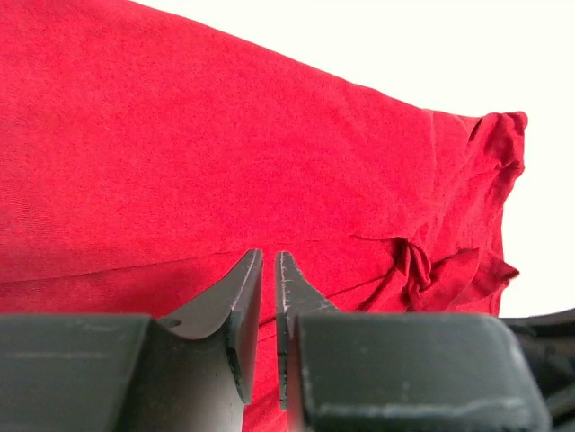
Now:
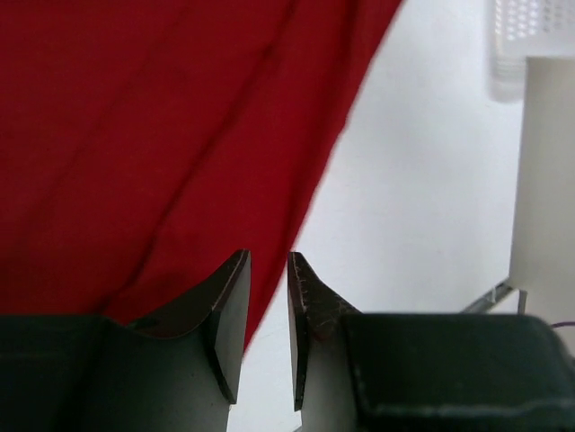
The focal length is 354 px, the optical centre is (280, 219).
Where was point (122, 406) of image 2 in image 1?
on the gripper
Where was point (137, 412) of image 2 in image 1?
on the gripper
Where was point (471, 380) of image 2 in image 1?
on the gripper
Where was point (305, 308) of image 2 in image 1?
on the gripper
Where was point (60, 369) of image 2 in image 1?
on the gripper
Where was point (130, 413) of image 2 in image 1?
on the gripper
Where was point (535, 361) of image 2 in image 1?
on the gripper
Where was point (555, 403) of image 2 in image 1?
on the gripper
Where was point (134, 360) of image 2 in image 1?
on the gripper
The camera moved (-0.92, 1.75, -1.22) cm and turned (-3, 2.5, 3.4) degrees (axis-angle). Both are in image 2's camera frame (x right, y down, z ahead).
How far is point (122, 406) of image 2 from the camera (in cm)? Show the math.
In image 1: it moves with the camera, so can't triangulate
Depth by eye ≈ 4.6 cm
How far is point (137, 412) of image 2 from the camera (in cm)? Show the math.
In image 1: it moves with the camera, so can't triangulate
Depth by eye ≈ 5.0 cm
